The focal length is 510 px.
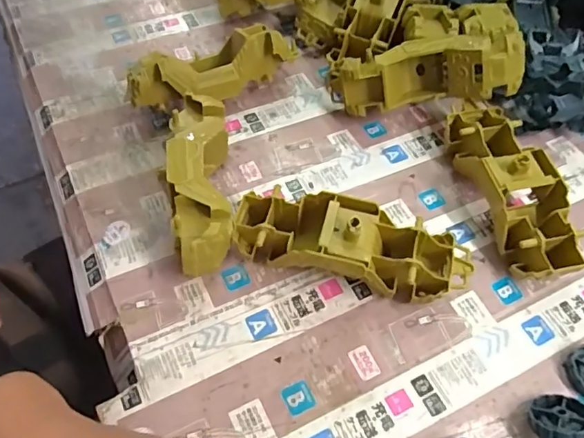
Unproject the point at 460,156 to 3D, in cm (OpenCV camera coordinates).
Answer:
(15.1, -5.7, 47.3)

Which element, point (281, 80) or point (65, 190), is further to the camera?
point (281, 80)

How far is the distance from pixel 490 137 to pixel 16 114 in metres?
1.472

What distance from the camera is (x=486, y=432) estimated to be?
0.366m

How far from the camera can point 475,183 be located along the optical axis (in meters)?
0.477

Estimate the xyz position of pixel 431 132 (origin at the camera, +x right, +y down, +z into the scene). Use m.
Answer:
(0.137, -0.086, 0.517)

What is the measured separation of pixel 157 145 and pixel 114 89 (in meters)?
0.100

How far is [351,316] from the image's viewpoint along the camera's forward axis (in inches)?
15.84

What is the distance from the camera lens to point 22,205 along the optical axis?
50.38 inches

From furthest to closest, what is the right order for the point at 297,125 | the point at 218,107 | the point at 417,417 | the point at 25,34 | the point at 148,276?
1. the point at 25,34
2. the point at 297,125
3. the point at 218,107
4. the point at 148,276
5. the point at 417,417

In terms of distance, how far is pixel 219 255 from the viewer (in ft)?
1.249

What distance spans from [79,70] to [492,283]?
46.8 centimetres

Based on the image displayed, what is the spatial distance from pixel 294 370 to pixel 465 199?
219 millimetres

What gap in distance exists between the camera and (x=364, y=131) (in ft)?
1.694

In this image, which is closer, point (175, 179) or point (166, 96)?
point (175, 179)

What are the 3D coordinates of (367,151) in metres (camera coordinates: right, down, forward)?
(0.072, -0.066, 0.499)

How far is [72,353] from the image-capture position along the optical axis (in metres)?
0.434

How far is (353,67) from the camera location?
480mm

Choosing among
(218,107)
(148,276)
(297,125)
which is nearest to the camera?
(148,276)

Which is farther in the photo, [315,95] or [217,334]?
[315,95]

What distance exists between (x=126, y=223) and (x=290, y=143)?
0.570 feet

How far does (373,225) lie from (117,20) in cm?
42.7

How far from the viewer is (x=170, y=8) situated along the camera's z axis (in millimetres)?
630
